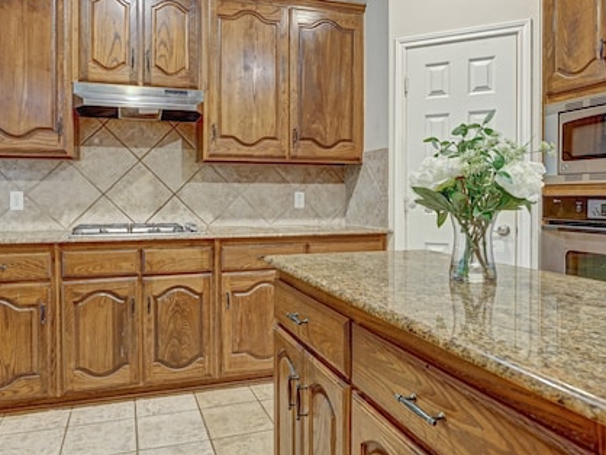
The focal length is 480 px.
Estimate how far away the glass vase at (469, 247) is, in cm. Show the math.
Opposite edges: (480, 220), (480, 283)
True span ~ 15.9 cm
Span in pixels = 283 - 220 = 63 px
Distance from the camera = focal length * true span / span in pixels = 480 * 15.9 / 63 = 121.1 cm
